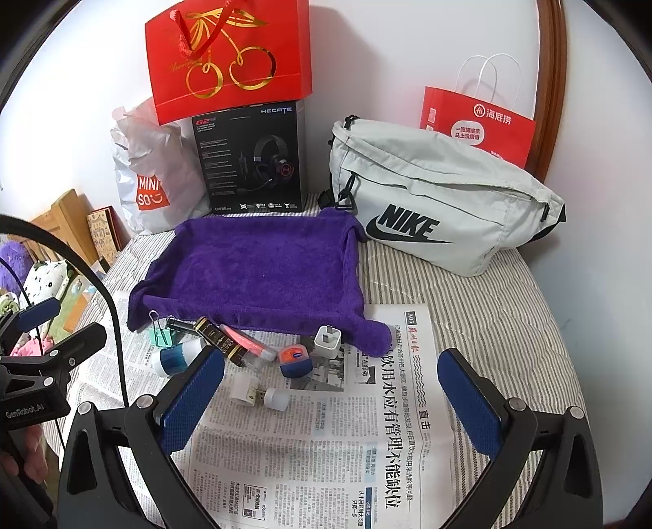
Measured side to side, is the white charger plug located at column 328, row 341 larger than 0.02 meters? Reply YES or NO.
YES.
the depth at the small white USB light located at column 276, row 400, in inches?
From the lens, the small white USB light located at column 276, row 400 is about 9.2 inches away.
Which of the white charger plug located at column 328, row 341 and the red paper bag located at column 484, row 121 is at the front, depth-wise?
In this photo, of the white charger plug located at column 328, row 341 and the red paper bag located at column 484, row 121, the one closer to the camera is the white charger plug.
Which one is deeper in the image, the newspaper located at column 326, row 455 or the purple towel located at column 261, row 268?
Ranking the purple towel located at column 261, row 268 and the newspaper located at column 326, row 455 by depth, the farther comes out as the purple towel.
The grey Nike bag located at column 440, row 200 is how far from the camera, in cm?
The camera sees the grey Nike bag located at column 440, row 200 at a depth of 32.7 centimeters.
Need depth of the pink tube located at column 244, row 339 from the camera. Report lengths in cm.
The camera is separated from the pink tube located at column 244, row 339 by 28.5 centimeters.
